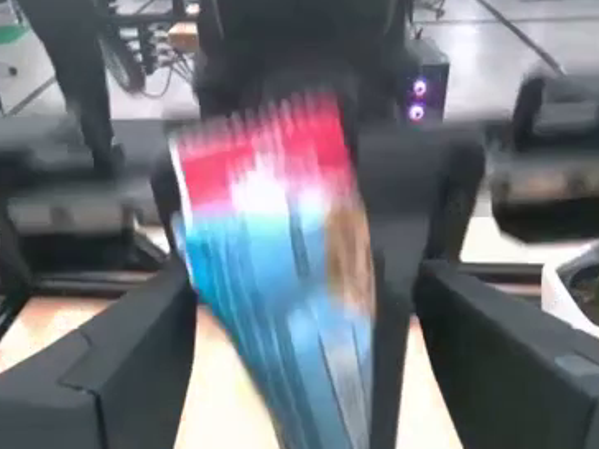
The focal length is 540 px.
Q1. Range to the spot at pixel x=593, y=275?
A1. Approx. 0.455 m

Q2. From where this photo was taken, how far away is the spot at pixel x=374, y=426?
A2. Approx. 0.097 m

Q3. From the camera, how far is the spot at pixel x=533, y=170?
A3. Approx. 0.148 m

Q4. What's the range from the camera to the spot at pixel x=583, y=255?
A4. Approx. 0.469 m

